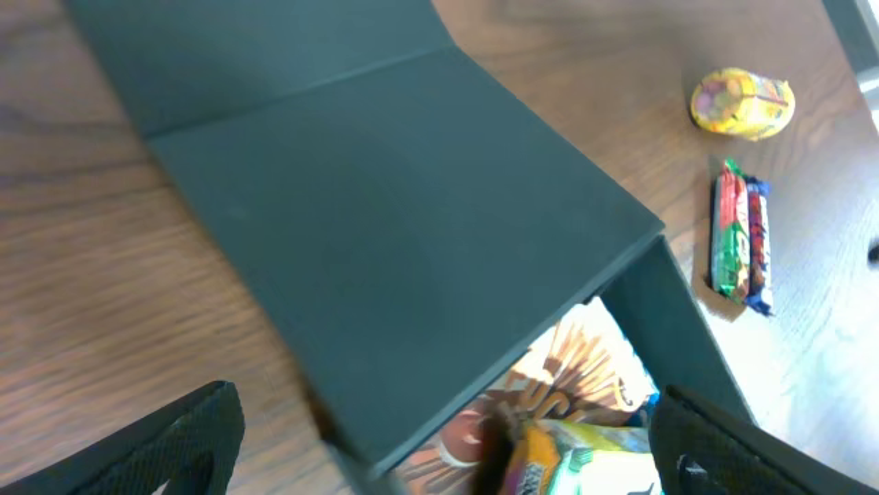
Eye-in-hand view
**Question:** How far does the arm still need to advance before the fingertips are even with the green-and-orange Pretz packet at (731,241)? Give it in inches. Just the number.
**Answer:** 11.5

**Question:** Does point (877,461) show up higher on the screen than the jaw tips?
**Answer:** no

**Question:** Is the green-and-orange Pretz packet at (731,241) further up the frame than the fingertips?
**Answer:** yes

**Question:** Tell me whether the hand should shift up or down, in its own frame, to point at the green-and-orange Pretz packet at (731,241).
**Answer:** down

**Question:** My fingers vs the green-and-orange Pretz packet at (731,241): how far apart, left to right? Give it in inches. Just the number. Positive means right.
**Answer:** 10.2

